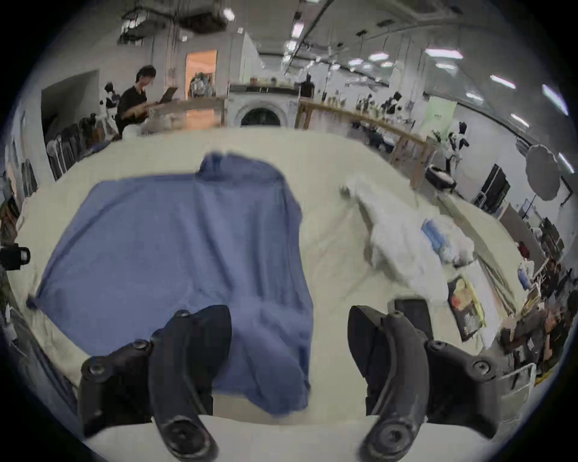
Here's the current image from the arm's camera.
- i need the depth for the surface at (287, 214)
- 31.5 cm
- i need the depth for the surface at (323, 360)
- 17.0 cm
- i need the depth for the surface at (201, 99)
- 110.3 cm
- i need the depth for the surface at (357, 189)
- 41.3 cm
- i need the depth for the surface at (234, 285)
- 22.2 cm
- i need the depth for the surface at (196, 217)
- 30.3 cm
